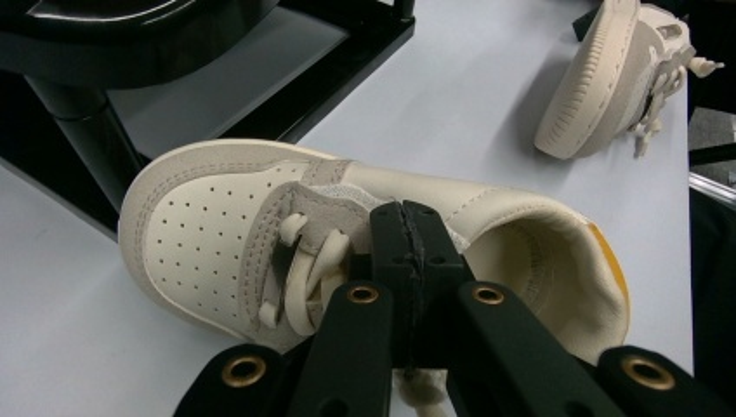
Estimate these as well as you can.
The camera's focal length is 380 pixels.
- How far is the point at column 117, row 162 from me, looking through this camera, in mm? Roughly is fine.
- 112 millimeters
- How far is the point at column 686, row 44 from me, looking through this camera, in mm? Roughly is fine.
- 225 millimeters
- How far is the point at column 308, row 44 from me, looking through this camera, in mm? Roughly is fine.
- 288 millimeters
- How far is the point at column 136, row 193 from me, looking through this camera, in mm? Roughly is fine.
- 111 millimeters
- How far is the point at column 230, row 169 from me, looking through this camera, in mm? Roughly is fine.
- 117 millimeters
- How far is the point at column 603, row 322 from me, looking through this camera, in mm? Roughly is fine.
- 108 millimeters
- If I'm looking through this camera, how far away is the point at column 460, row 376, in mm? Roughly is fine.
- 73 millimeters
